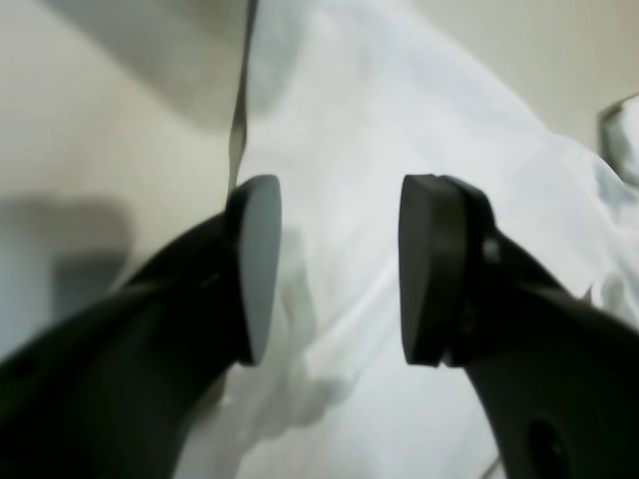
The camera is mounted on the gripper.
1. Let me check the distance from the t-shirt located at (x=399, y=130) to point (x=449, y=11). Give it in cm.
8.9 cm
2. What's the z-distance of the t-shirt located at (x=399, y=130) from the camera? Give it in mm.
265 mm
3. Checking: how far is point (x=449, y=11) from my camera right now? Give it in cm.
27.6 cm
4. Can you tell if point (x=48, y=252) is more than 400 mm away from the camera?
no
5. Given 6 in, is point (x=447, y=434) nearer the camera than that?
no
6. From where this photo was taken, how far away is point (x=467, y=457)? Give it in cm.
32.9 cm
